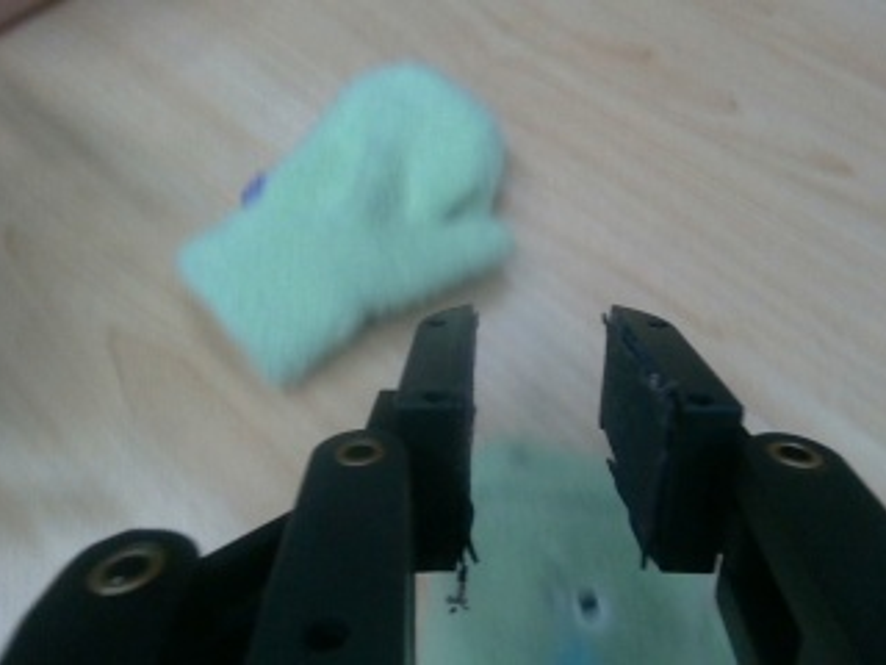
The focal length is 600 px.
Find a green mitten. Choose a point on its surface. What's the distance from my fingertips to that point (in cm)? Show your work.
Where the fingertips would meet: at (528, 367), depth ≈ 11.2 cm
Green mitten: at (361, 228), depth ≈ 18.5 cm
Forward = object depth - fingertip depth = 18.5 - 11.2 = 7.3 cm
Right of the fingertips ≈ -4.5 cm
Down from the fingertips ≈ -3.8 cm
Distance = √(forward² + right² + down²) = √(7.3² + (-4.5)² + (-3.8)²) = 9.4 cm
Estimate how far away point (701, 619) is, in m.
0.158
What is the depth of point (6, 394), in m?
0.179
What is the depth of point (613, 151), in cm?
22.9
